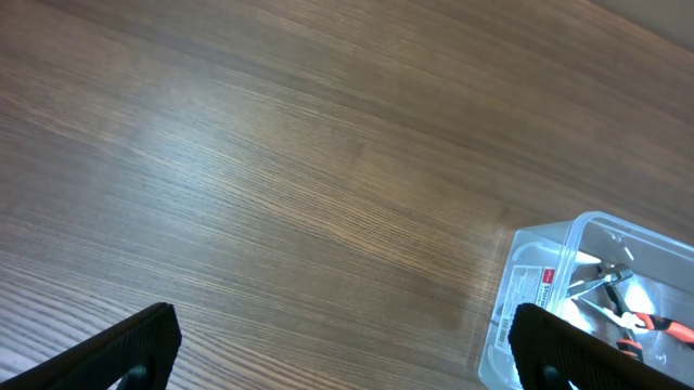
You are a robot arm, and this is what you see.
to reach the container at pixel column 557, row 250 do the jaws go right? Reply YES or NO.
YES.

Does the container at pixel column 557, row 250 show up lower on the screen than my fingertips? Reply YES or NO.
NO.

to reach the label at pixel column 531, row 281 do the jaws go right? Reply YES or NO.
YES.

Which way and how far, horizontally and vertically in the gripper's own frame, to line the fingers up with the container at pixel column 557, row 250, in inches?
6.8 inches right; 3.7 inches down.

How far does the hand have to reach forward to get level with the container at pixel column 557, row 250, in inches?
6.5 inches.

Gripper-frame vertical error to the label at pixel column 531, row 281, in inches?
5.1 inches down.

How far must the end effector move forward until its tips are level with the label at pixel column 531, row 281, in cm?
17.2 centimetres.

